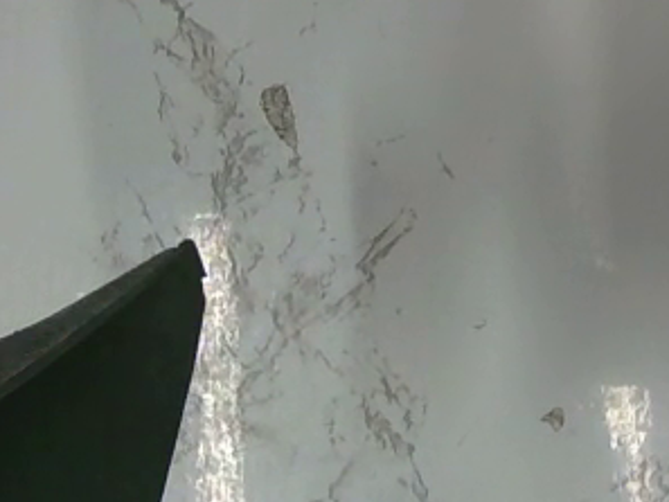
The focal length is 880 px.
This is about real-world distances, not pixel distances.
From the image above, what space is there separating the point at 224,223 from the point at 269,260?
0.014 metres

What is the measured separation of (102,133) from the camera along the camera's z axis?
0.711ft

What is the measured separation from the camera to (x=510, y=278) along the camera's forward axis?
0.202m

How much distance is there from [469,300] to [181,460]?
0.079 m

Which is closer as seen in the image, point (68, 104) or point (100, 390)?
point (100, 390)

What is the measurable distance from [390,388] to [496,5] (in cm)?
9.2

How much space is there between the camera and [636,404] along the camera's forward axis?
0.658 ft

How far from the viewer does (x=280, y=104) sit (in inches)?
8.16

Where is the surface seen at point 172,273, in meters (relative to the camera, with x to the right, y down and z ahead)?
(-0.024, 0.003, 0.140)

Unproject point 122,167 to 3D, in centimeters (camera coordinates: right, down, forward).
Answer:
(-5.0, -2.0, 21.7)

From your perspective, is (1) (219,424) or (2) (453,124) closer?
(2) (453,124)

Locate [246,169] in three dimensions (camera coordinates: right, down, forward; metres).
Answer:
(-0.020, -0.019, 0.211)

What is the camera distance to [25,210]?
0.731ft

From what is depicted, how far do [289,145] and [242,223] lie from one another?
0.022m

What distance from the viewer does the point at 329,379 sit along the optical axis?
0.214 meters

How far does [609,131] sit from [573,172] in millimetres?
12

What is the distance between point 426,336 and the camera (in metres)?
0.208

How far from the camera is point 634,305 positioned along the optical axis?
19.7 cm

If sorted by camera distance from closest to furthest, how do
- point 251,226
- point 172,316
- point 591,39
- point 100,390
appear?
point 100,390
point 172,316
point 591,39
point 251,226

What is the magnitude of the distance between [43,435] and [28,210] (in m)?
0.132

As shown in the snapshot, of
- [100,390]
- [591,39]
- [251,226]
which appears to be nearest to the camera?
[100,390]

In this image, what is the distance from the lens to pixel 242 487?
0.726ft
